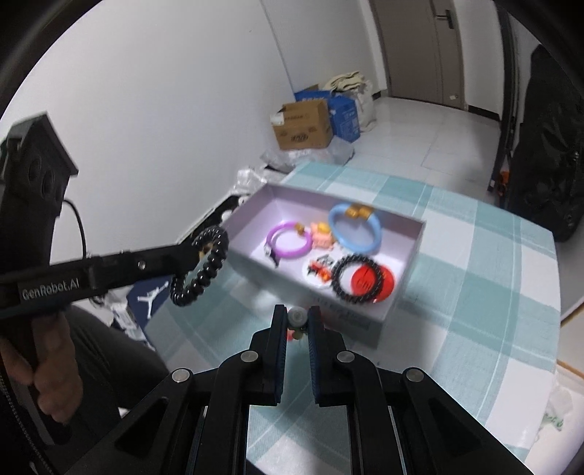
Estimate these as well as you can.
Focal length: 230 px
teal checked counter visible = True.
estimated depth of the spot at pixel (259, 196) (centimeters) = 25.2
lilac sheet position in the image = Lilac sheet not visible.
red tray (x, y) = Not visible.
